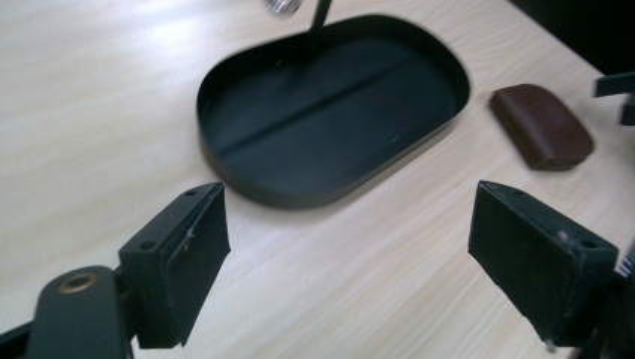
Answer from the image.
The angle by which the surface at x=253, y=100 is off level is 0°.
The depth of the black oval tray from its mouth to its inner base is 2.7 centimeters.
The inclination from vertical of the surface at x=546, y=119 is 88°.
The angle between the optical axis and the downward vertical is 33°.
